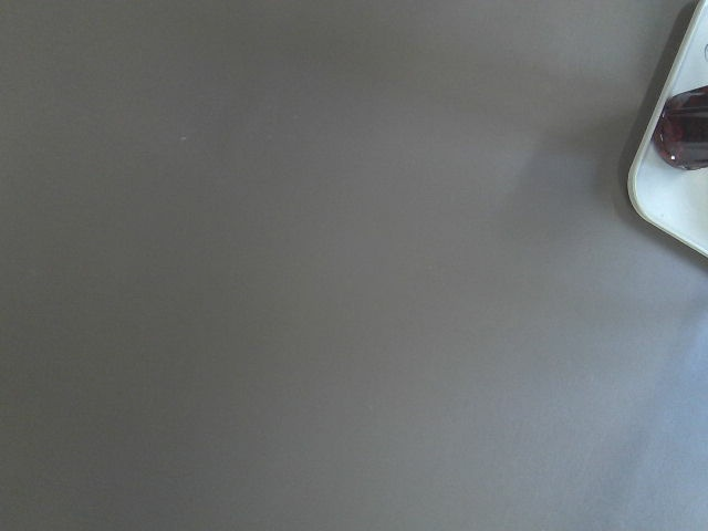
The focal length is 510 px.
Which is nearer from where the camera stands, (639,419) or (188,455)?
(188,455)

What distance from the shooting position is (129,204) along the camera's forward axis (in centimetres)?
32.5

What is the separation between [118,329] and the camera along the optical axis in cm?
32.5

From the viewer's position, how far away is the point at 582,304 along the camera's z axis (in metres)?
0.41

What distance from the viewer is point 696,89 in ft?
1.36

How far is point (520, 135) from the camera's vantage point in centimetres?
39.7

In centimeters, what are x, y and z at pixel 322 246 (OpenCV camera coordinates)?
(-2.2, -1.6, 35.8)

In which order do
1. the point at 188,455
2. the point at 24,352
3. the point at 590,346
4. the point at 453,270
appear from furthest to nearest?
the point at 590,346
the point at 453,270
the point at 188,455
the point at 24,352

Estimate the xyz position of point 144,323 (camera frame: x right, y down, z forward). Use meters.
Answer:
(-0.134, 0.035, 0.329)

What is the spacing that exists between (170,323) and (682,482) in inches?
17.58

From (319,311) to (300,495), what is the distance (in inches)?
5.05

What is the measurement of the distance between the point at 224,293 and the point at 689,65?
1.400 feet

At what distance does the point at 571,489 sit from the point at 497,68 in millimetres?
339

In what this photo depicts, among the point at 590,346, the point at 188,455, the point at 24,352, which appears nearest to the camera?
the point at 24,352

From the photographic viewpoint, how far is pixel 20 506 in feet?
1.02

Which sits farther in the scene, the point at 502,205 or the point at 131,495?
the point at 502,205

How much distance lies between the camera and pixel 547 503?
410mm

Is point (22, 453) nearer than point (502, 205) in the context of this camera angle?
Yes

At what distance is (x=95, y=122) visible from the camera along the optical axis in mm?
319

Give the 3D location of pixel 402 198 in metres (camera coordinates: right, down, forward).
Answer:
(0.034, -0.051, 0.373)

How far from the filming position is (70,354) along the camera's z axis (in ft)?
1.04

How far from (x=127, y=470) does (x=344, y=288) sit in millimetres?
183

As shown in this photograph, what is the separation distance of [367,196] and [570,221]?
6.64 inches
